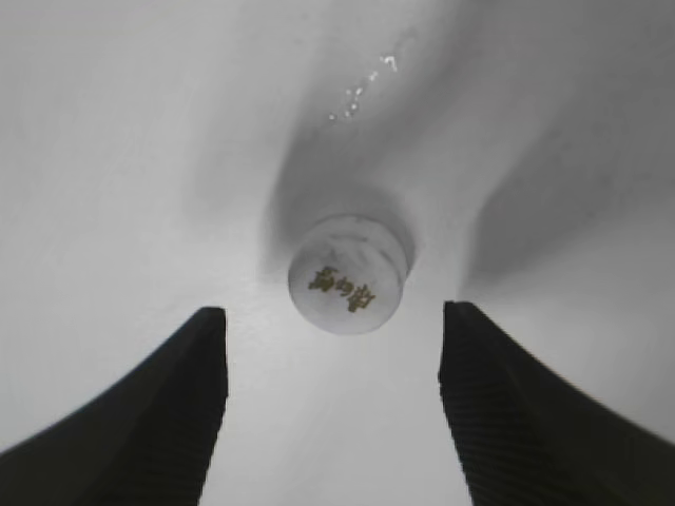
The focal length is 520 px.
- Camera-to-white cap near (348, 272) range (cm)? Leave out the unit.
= 12.4
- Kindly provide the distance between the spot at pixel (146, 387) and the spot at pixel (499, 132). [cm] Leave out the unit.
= 8.8
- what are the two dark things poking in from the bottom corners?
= the gripper's fingers
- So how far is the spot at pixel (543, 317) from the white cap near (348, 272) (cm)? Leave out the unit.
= 5.2
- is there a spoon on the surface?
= no, no spoon
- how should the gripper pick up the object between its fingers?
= center the fingers on either side of it and close gently so it doesn't slip or tip.
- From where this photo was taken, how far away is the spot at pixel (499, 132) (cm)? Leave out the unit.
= 11.7
